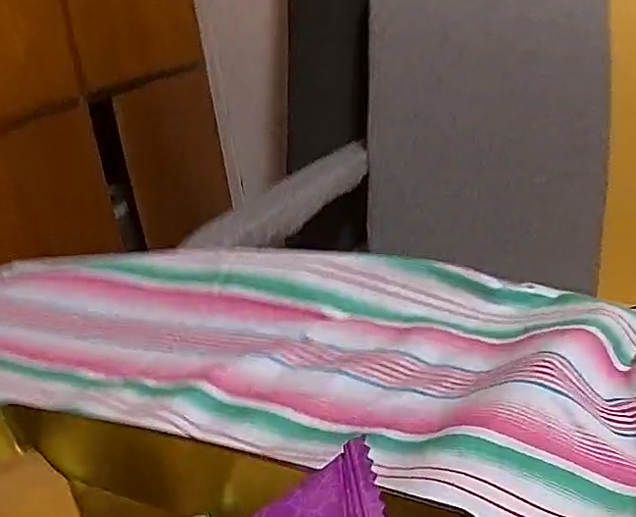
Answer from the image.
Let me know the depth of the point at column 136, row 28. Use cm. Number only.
115.4
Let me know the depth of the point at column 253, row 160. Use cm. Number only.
143.0
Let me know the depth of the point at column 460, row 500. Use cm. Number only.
23.9
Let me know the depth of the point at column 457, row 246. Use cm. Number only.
91.4
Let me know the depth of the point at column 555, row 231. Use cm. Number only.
83.2
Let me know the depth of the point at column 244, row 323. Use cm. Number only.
43.2
